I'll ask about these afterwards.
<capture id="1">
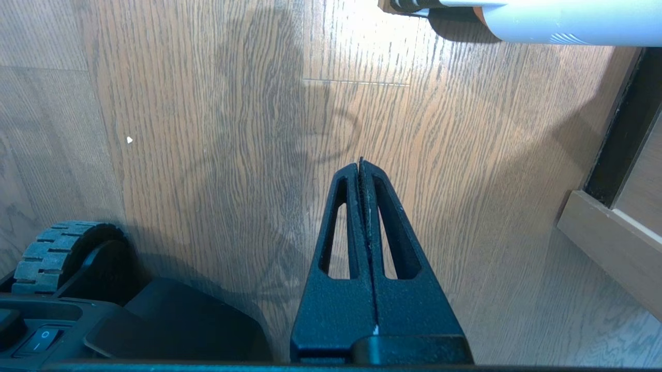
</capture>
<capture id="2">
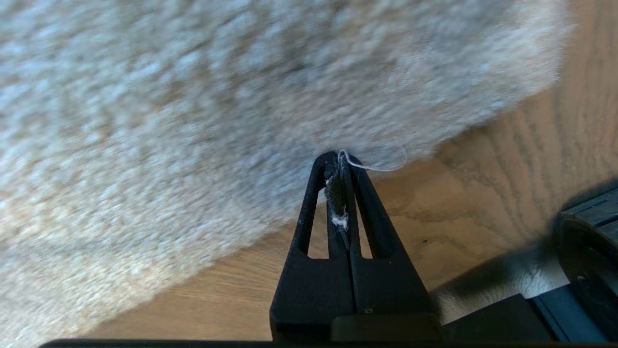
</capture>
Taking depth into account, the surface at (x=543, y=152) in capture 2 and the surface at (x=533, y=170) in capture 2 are 1.6 cm apart.
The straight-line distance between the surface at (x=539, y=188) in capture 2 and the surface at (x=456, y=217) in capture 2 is 6.0 cm.
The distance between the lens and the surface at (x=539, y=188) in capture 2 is 20.8 cm.
